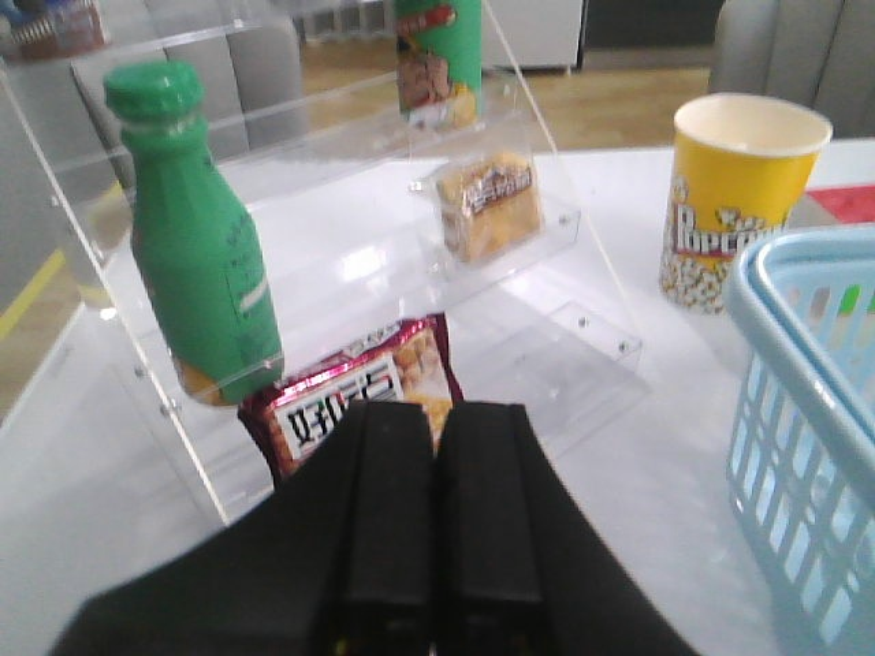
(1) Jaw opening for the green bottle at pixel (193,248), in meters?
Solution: I'd estimate 0.063 m.
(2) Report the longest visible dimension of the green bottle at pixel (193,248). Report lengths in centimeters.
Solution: It's about 19.0 cm long.
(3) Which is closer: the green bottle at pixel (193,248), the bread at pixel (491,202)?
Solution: I'd say the green bottle.
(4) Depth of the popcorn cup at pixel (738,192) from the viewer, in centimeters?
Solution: Close to 53.8 cm.
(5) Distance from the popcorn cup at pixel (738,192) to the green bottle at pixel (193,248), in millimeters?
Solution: Around 417 mm.
